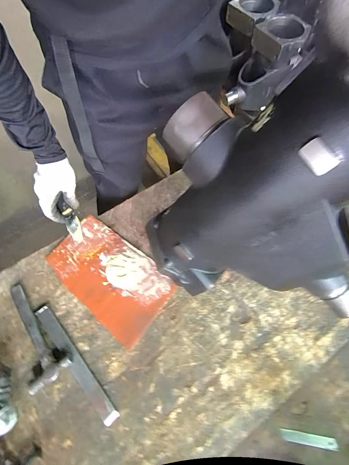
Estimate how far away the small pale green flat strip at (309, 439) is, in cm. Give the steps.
Edge pixels: (281, 434), (338, 445)
Physical span ≈ 10.7 cm
Span in the image = √((338 - 281)² + (445 - 434)²) = 58 px
Focal length ≈ 240 px
Distance = focal length · physical span / span in the image = 240 · 10.7 / 58 = 44.3 cm
